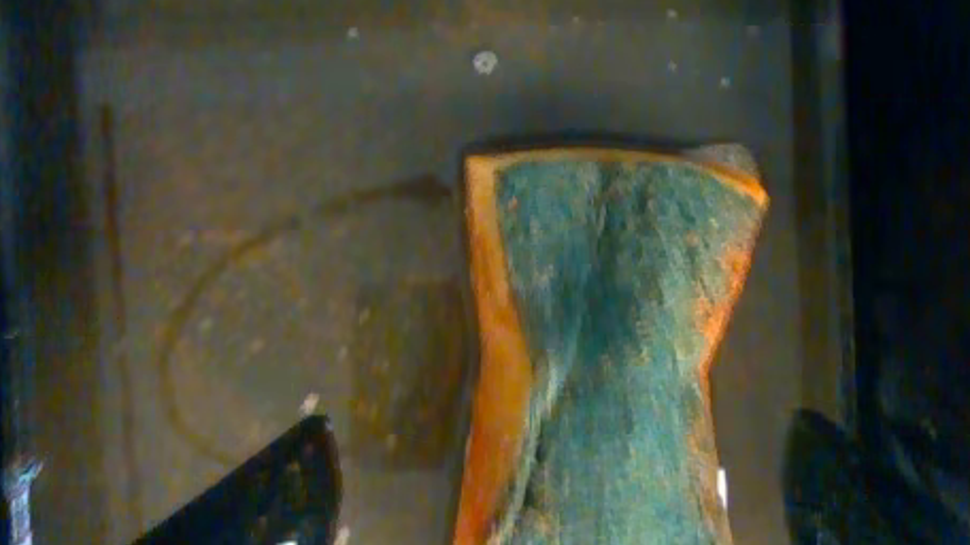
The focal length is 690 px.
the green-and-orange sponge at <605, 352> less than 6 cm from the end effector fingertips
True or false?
True

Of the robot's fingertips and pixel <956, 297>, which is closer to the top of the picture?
Pixel <956, 297>

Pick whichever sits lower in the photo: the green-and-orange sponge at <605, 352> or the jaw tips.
The jaw tips

